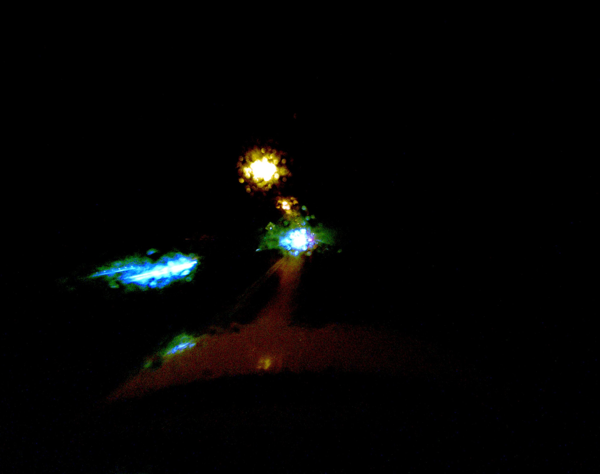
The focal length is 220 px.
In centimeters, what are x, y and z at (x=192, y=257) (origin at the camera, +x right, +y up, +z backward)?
(-293, -56, -587)

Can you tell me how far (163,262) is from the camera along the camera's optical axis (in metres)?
5.54

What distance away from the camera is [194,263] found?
5921 mm

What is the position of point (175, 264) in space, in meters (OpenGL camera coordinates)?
(-3.25, -0.71, -5.65)

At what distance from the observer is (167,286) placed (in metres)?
5.53

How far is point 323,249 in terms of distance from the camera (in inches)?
1027

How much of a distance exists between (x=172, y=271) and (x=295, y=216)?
33282 mm

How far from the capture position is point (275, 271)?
10.1 meters

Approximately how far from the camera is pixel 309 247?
122ft

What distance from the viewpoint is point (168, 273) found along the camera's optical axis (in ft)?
18.2

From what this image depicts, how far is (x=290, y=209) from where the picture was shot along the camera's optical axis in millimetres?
27614

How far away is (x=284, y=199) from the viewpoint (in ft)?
69.0

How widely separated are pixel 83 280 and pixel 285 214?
3043 centimetres

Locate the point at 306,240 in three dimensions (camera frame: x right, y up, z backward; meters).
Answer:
(0.40, -0.73, -37.38)
